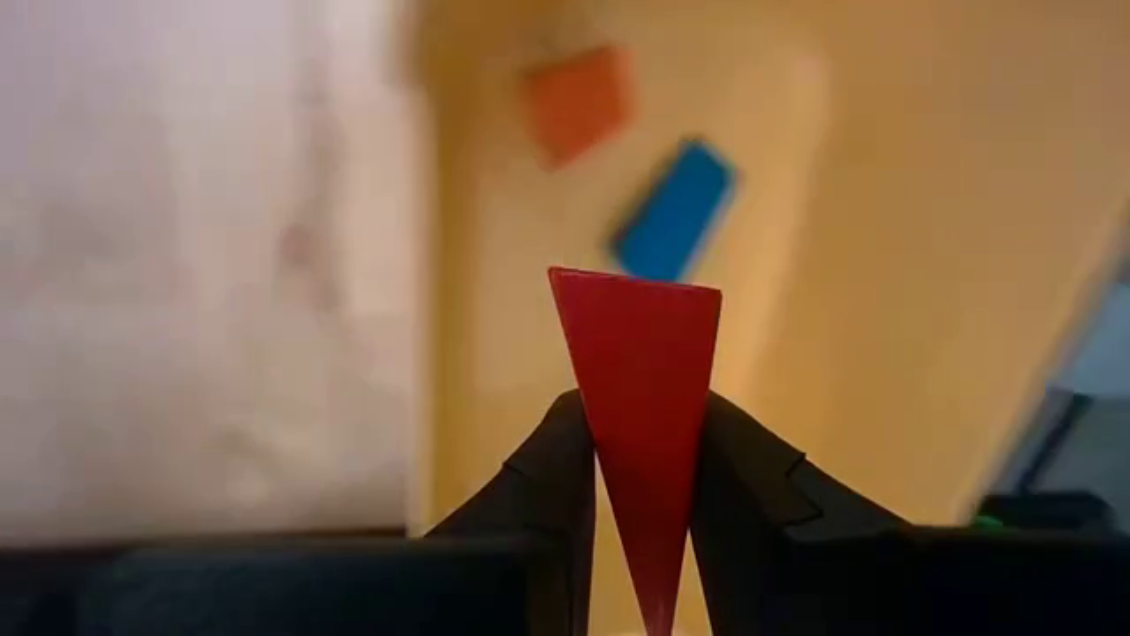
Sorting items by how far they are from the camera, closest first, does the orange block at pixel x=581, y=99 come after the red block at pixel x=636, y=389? Yes
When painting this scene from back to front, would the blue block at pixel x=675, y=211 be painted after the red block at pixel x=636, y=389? No
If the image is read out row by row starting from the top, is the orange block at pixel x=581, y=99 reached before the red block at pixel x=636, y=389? Yes
